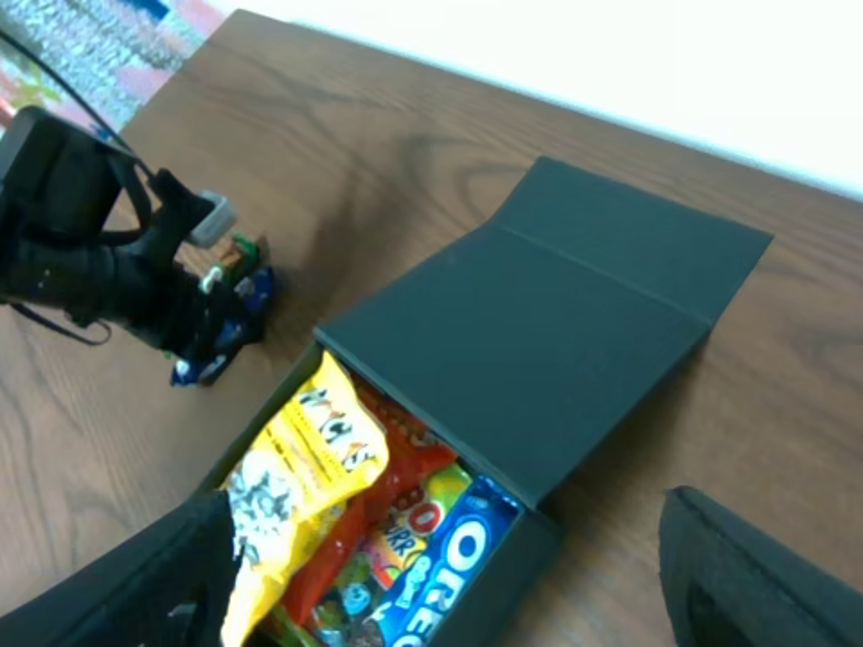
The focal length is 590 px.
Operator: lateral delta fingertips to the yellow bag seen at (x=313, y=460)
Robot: left 7.8 cm
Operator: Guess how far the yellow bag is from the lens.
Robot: 35.8 cm
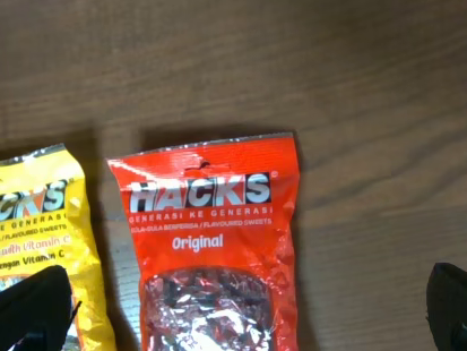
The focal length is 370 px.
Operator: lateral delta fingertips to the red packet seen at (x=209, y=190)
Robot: left 2.1 cm
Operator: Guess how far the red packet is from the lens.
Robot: 22.2 cm
